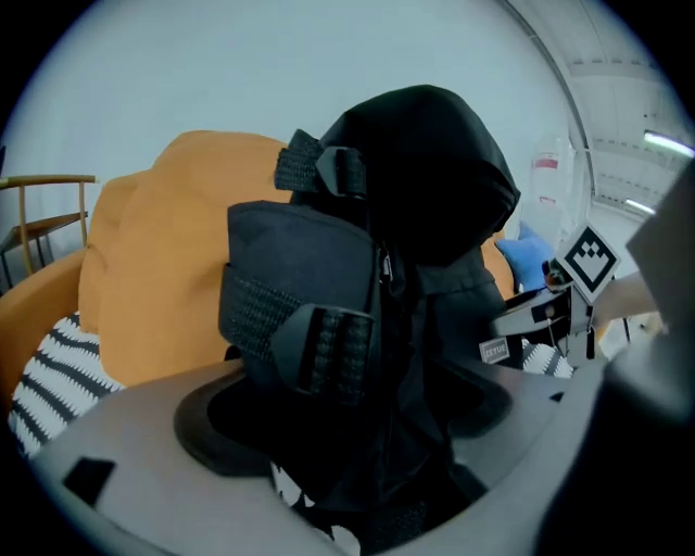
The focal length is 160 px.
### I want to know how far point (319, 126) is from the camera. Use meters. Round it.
Approx. 0.36m

